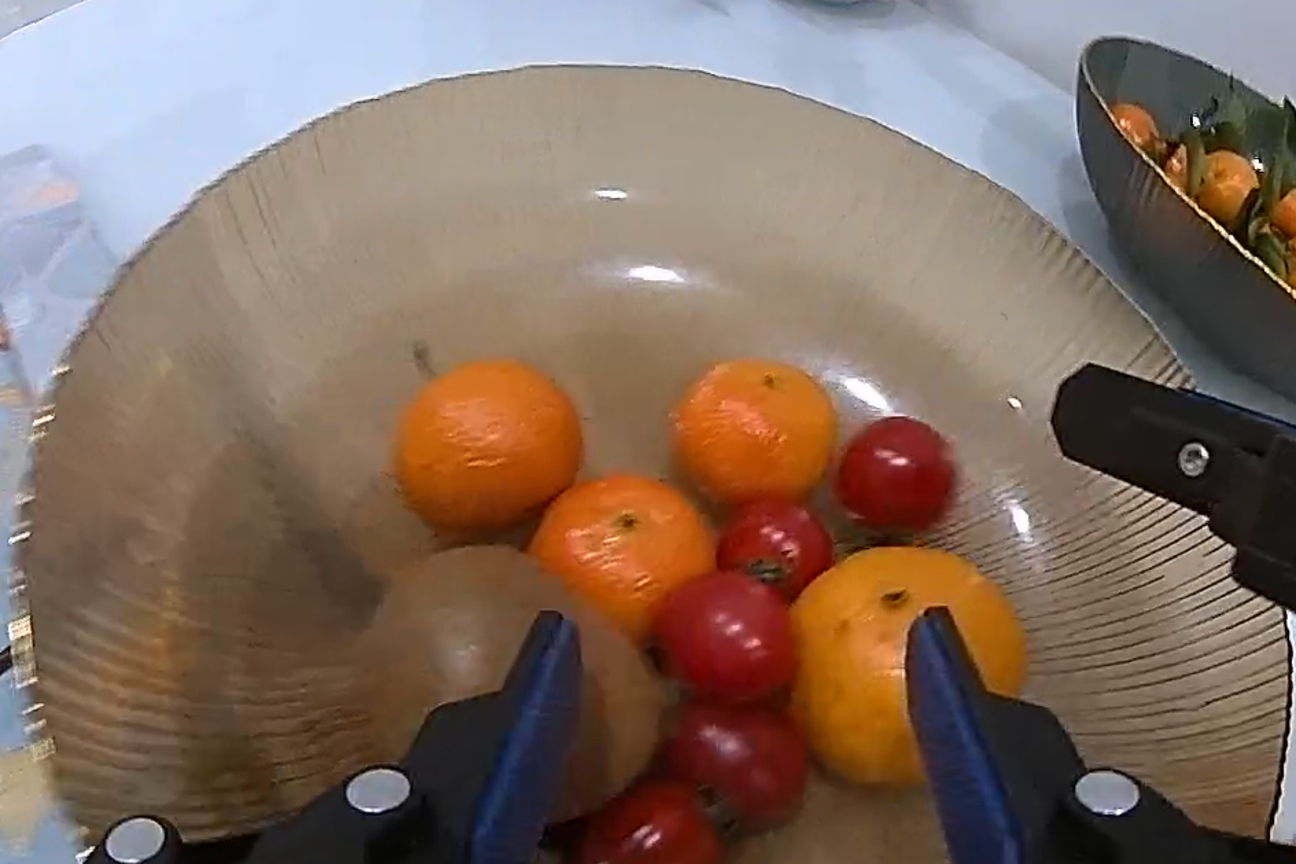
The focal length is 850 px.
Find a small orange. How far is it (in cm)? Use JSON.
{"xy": [755, 426], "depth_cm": 21.4}
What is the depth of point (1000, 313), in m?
0.243
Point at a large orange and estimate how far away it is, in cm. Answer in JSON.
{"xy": [489, 438], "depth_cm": 18.2}
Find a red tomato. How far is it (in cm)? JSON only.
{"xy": [650, 853], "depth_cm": 14.4}
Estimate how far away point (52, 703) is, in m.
0.093
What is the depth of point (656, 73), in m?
0.239
